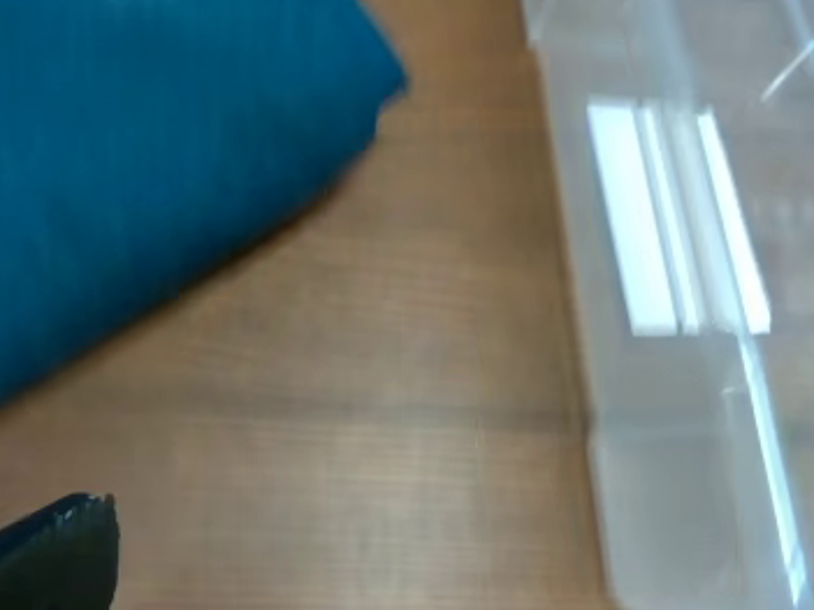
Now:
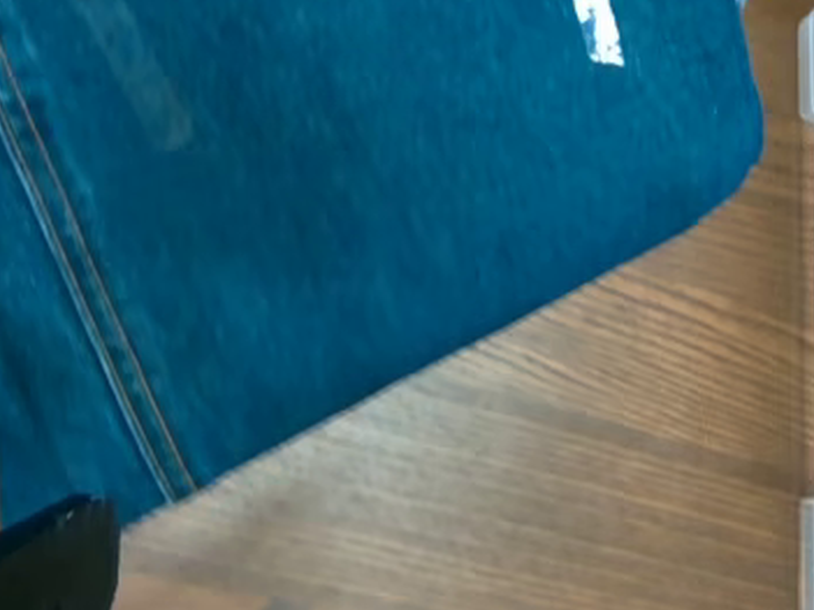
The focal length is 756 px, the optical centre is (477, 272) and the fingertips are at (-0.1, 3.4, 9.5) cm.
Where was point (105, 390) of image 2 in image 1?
out of view
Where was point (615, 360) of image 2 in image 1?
[322, 333]
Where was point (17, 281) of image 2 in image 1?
out of view
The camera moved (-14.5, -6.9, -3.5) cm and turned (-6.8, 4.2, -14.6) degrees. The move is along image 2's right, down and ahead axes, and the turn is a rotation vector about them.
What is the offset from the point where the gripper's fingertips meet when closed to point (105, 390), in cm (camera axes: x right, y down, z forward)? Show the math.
Match in image 1: out of view, so can't triangulate
Estimated depth: about 21.8 cm
Right of the camera = (x - centre x) * depth / focal length = (105 - 477) * 21.8 / 756 = -10.7 cm
Down from the camera = (y - centre y) * depth / focal length = (390 - 272) * 21.8 / 756 = 3.4 cm
Offset = (right, down, depth) - fingertips = (-10.7, 3.4, 21.8) - (-0.1, 3.4, 9.5) = (-10.6, 0.0, 12.3) cm
Is that point where the fingertips would close? no
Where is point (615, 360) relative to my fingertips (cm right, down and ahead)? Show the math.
Match in image 1: (322, 333)
Lens distortion: small
Corrected for the turn = (322, 333) rotated by (6.8, -4.2, 14.6) degrees = (265, 195)
Disparity in x = 265 - 615 = -350 px
Pixels from centre = 265 - 477 = -212 px
Depth = (focal length * move right - pixels from centre * move ahead) / disparity = (756 * (-14.5) - (-212) * (-3.5)) / (-350) = (-10962 - 742) / (-350) = -11704 / (-350) = 33.4 cm
Right of the camera = (x - centre x) * depth / focal length = (615 - 477) * 33.4 / 756 = 6.1 cm
Down from the camera = (y - centre y) * depth / focal length = (360 - 272) * 33.4 / 756 = 3.9 cm
Offset = (right, down, depth) - fingertips = (6.1, 3.9, 33.4) - (-0.1, 3.4, 9.5) = (6.2, 0.5, 23.9) cm
Is that point where the fingertips would close? no
